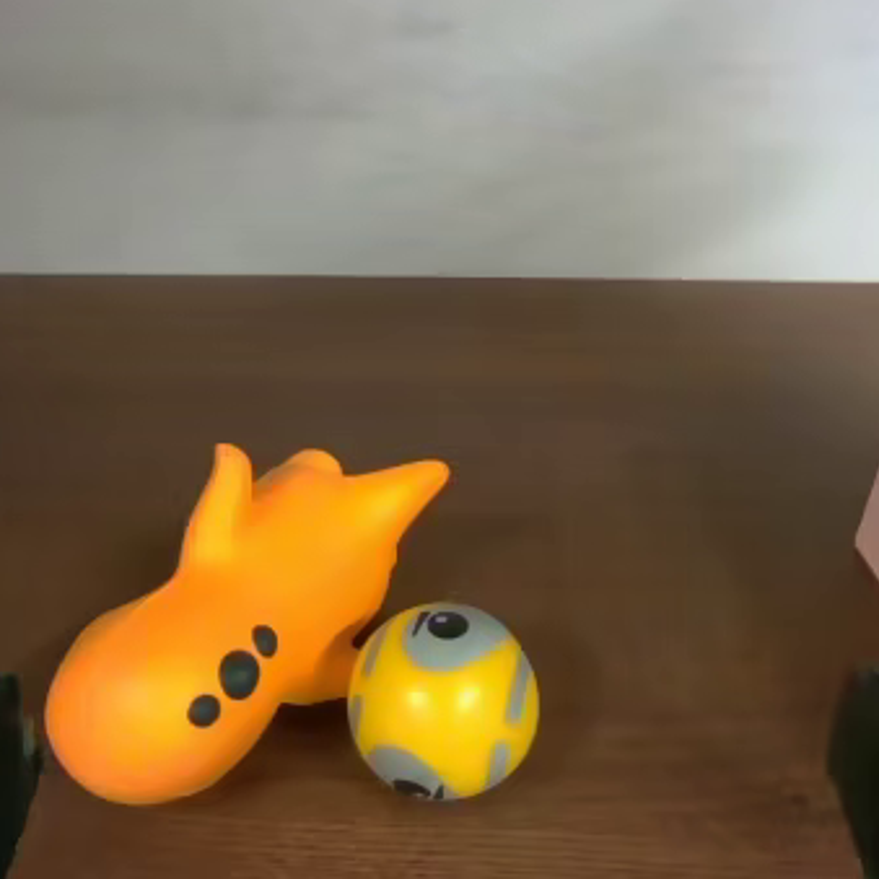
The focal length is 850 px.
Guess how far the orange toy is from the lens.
It's roughly 249 mm from the lens.
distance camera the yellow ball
Estimated at 234 mm.
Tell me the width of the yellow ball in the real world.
Roughly 56 mm.
